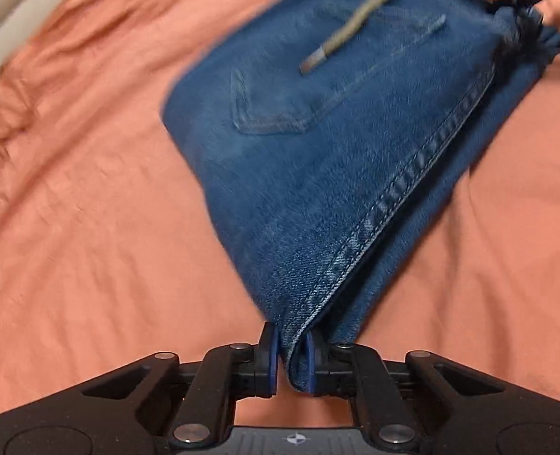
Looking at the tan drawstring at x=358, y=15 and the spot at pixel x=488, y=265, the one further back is the tan drawstring at x=358, y=15.
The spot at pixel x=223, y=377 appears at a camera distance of 8.3 centimeters.
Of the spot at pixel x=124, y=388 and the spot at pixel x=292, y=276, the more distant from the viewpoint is the spot at pixel x=292, y=276.
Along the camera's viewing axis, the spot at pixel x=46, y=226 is 37.3 centimeters out.
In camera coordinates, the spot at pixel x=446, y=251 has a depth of 15.4 centimeters.
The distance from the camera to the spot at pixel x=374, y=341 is 14.8 centimeters.
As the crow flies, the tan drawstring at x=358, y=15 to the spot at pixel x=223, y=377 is 26.3 centimeters.
